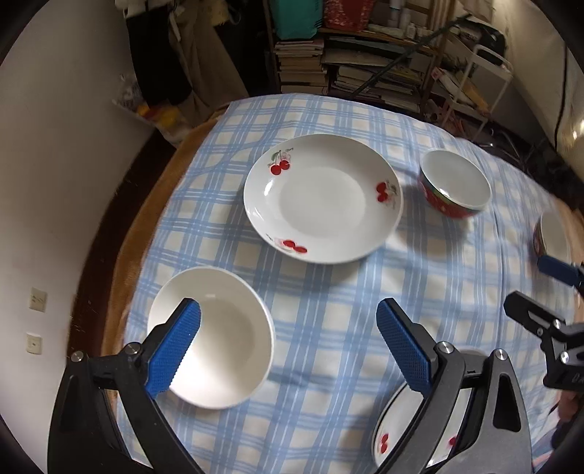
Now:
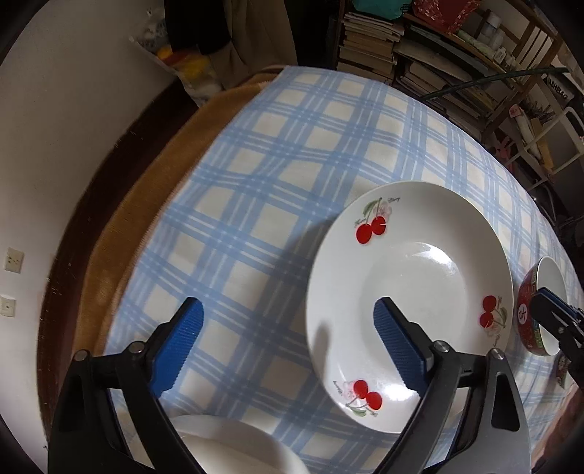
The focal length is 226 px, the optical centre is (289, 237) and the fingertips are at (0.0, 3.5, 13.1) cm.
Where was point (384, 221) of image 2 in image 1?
[287, 162]
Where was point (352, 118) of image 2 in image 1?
[270, 120]
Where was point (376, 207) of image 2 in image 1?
[279, 155]
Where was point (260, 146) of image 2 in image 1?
[220, 151]
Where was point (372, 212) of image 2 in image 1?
[277, 158]
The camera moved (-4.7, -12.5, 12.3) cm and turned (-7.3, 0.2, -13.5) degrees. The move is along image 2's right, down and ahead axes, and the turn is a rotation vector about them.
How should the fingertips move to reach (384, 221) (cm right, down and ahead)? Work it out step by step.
In image 1: (287, 162)
Lens distortion: small
Corrected for the turn = (287, 162) rotated by (7.3, -0.2, 13.5) degrees = (308, 130)
Disparity in y = 130 − 221 = -91 px
Pixels from centre = 130 − 237 = -107 px
Depth = (focal length × move down − pixels from centre × move ahead) ÷ disparity = (226 × (-12.5) − (-107) × 12.3) ÷ (-91) = (-2825 − (-1316.1)) ÷ (-91) = -1508.9 ÷ (-91) = 16.6 cm
Right of the camera ≈ 7.4 cm
Down from the camera ≈ -1.2 cm
From the fingertips = (right, down, depth) − fingertips = (7.4, -1.2, 16.6) − (0.0, 3.5, 13.1) = (7.4, -4.7, 3.5) cm
If I closed now, would that point be between the fingertips? no
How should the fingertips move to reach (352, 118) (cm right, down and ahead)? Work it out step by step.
In image 1: (270, 120)
Lens distortion: too large to triangulate
Depth ≈ 20.5 cm
Right of the camera ≈ 6.6 cm
Down from the camera ≈ -12.4 cm
From the fingertips = (right, down, depth) − fingertips = (6.6, -12.4, 20.5) − (0.0, 3.5, 13.1) = (6.6, -15.9, 7.4) cm
If I closed now, would that point be between the fingertips? no
